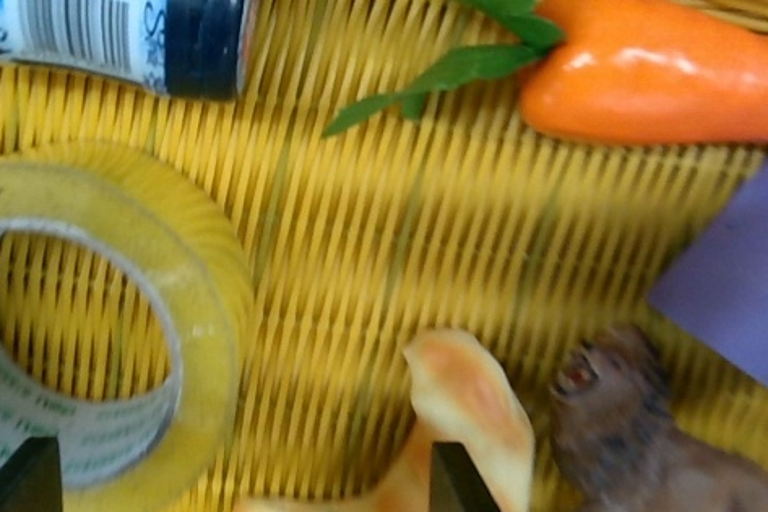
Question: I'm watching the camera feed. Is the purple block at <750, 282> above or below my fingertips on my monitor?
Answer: above

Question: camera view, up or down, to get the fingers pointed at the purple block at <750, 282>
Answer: up

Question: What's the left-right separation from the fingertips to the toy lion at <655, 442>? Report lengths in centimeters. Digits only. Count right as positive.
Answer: 12.3

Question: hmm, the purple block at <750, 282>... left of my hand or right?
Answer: right

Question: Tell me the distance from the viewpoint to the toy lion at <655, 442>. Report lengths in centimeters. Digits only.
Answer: 19.2

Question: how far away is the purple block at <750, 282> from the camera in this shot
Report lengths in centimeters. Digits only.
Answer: 17.3

